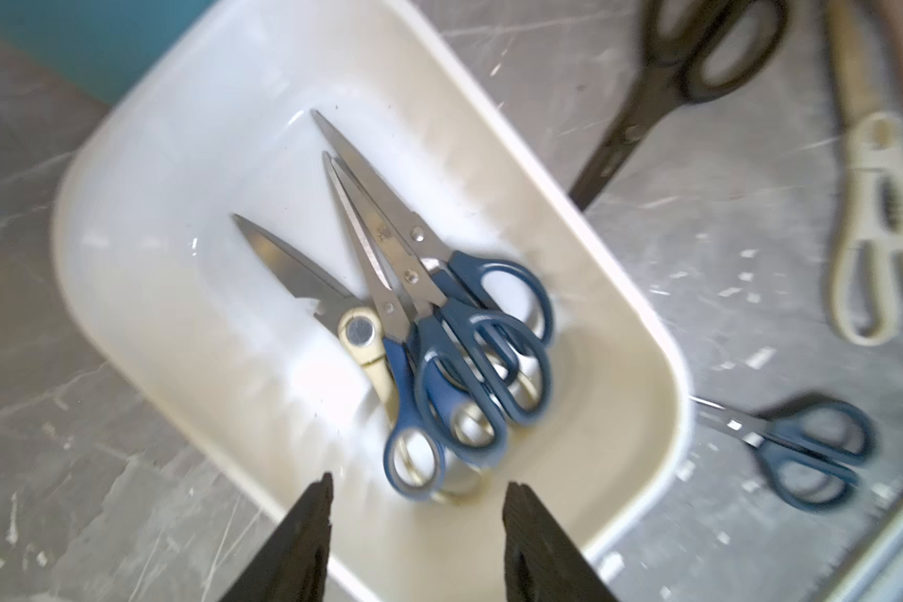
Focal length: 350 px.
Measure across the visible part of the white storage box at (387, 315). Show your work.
Real size: about 24.4 cm
Edges: (152, 70), (607, 545)
Apparent size = sqrt((607 - 152)^2 + (545 - 70)^2) = 658 px
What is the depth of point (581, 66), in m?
0.187
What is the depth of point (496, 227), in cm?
19.0
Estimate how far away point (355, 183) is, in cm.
18.8
